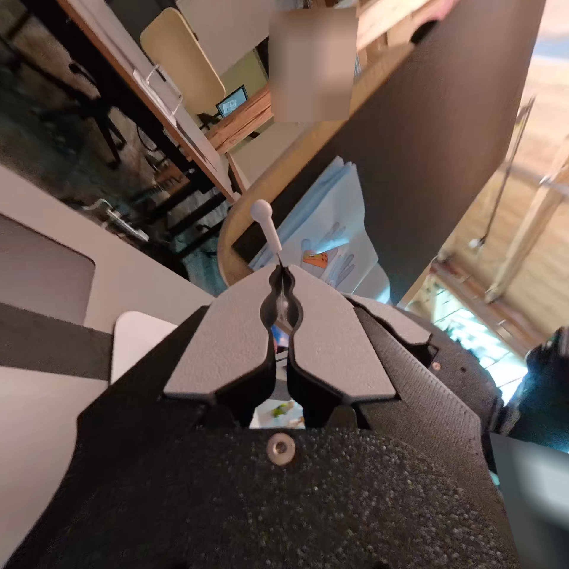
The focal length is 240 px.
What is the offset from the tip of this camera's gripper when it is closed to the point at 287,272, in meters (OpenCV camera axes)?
(0.003, 0.004, -0.027)

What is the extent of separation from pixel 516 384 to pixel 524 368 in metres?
0.604

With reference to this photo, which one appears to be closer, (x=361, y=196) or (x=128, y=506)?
(x=128, y=506)

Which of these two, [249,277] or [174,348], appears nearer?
[174,348]

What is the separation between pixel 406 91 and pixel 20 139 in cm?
179.0

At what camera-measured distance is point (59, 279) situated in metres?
0.226

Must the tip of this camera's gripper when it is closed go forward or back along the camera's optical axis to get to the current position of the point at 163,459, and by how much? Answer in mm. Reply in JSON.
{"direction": "back", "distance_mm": 97}

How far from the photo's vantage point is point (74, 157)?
143.9 cm

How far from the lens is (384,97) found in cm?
16.2

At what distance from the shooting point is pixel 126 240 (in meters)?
1.439

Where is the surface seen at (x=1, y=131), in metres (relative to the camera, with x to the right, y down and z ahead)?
(-1.299, -0.702, 1.097)

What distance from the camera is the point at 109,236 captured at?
31.4cm

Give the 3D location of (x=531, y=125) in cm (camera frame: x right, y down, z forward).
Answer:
(249.4, -160.8, 241.0)

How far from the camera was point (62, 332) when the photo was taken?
0.204 meters

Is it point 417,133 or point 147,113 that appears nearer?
point 417,133

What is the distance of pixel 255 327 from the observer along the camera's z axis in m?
0.084

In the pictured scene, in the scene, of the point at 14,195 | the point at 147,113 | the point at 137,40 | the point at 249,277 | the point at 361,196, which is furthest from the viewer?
the point at 137,40

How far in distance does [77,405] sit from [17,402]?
0.035 m

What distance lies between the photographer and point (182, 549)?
0.037 metres

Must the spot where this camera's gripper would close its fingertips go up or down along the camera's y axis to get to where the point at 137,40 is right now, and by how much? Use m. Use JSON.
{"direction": "up", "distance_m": 1.566}

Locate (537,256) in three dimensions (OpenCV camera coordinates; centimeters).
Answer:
(342.2, -37.4, 322.6)

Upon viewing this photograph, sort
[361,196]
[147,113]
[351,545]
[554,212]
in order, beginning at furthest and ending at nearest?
1. [554,212]
2. [147,113]
3. [361,196]
4. [351,545]

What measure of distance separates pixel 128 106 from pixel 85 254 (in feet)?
4.269

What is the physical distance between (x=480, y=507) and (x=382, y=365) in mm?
33

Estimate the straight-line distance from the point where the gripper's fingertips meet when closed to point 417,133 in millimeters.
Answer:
176

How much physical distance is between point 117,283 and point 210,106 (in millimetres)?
1355

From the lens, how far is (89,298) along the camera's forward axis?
243mm
